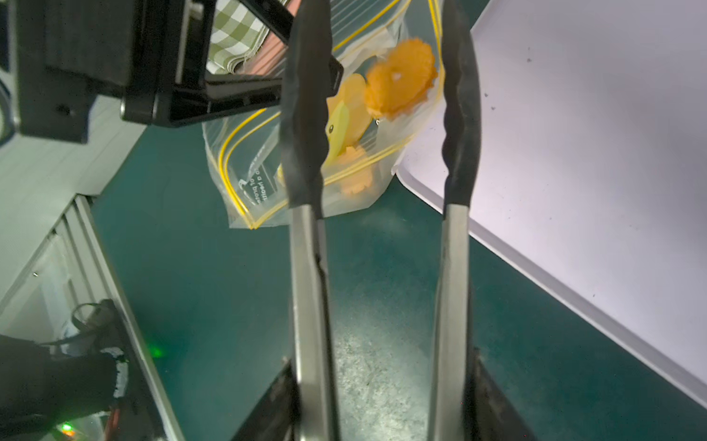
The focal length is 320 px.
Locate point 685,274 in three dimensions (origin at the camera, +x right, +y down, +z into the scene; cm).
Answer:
(22.4, 3.4, 19.9)

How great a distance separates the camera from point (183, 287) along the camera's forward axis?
1.408 feet

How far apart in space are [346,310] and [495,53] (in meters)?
0.27

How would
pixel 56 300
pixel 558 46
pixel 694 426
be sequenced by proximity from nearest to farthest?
1. pixel 694 426
2. pixel 558 46
3. pixel 56 300

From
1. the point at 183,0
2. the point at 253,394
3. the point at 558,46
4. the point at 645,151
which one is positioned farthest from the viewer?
the point at 253,394

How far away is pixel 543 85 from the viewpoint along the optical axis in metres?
0.26

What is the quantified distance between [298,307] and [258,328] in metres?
0.31

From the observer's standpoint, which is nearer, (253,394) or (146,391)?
(253,394)

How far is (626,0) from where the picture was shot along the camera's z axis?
24.2 cm

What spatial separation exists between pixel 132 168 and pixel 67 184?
0.12 meters

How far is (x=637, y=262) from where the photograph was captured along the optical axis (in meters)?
0.21

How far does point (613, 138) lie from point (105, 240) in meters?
0.67

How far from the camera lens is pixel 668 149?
0.21 m

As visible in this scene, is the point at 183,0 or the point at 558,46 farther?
the point at 558,46

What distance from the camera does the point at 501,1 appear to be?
0.29 metres

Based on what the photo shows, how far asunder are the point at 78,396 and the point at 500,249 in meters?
0.46

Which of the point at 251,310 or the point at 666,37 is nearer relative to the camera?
the point at 666,37

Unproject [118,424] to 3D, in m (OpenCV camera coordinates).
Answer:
(-0.273, 0.221, 0.414)

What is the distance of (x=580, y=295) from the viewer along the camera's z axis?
0.23 metres

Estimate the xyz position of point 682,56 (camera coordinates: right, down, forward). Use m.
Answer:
(0.254, -0.118, 0.217)

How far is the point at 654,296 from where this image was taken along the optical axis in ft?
0.67

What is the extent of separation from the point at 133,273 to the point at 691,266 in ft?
1.99

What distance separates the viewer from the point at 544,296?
0.24 m
